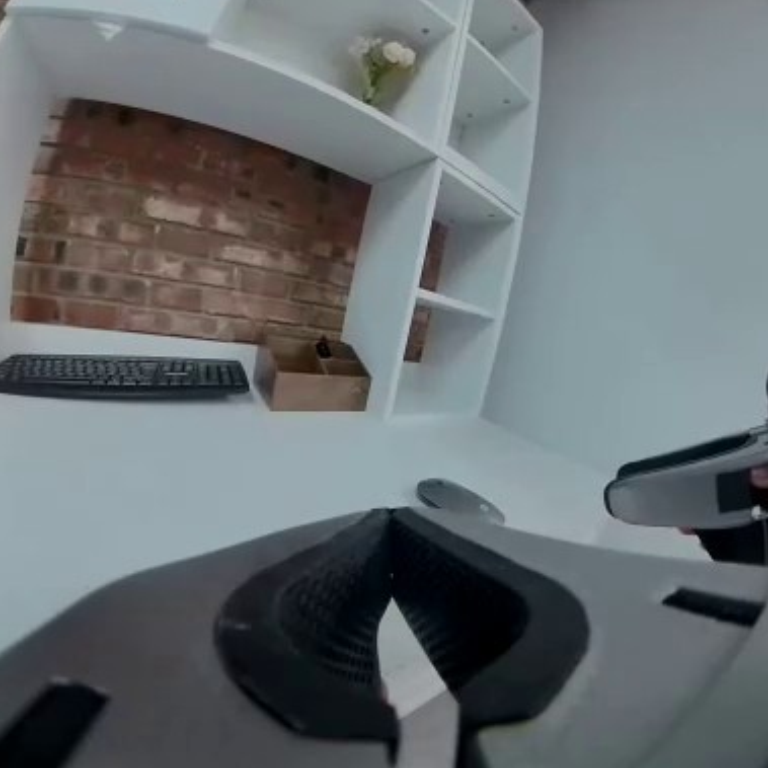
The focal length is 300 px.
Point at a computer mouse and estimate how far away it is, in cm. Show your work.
Position in the image: (442, 493)
Endpoints: (417, 487), (500, 509)
Span in pixels = sqrt((500 - 417)^2 + (509 - 487)^2) = 86 px
Actual span: about 9.5 cm
Distance from the camera = focal length * actual span / span in pixels = 300 * 9.5 / 86 = 33.1 cm
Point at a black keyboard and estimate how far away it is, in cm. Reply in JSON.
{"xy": [203, 381], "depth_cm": 45.4}
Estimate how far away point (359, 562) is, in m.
0.082
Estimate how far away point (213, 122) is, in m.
0.459
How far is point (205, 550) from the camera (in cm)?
20.0
